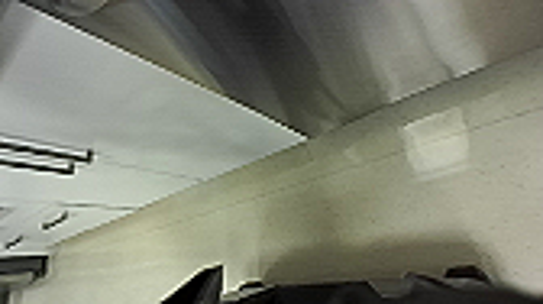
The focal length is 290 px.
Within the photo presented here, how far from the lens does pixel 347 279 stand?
826mm

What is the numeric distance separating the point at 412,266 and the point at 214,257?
71.3 centimetres

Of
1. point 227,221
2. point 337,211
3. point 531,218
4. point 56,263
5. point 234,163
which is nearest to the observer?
point 531,218

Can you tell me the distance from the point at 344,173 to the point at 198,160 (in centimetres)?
45.4

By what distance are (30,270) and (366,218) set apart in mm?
2425

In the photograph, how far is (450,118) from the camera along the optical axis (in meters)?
0.759

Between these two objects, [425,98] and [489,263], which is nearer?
[489,263]

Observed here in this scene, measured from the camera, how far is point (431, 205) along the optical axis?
74.7 cm

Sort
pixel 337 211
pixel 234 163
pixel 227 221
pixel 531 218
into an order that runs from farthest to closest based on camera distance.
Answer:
pixel 227 221 > pixel 234 163 > pixel 337 211 > pixel 531 218

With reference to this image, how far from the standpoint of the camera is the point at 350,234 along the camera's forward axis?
84.5 cm

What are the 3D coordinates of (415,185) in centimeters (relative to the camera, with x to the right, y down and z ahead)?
(38.4, 9.2, 77.8)

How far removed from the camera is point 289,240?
955 mm

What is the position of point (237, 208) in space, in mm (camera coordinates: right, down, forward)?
(-129, 220, 1124)

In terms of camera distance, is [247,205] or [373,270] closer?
[373,270]

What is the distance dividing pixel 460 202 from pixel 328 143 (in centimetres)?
39.4

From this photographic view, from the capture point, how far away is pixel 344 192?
0.881 metres

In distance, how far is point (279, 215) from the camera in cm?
100.0

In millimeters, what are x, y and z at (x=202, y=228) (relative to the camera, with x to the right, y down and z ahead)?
(-290, 321, 1222)

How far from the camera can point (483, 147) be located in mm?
708

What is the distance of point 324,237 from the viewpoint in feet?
2.908

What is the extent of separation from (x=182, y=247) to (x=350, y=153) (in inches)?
33.07

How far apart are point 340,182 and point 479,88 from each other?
0.432 meters

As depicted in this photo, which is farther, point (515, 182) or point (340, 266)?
point (340, 266)
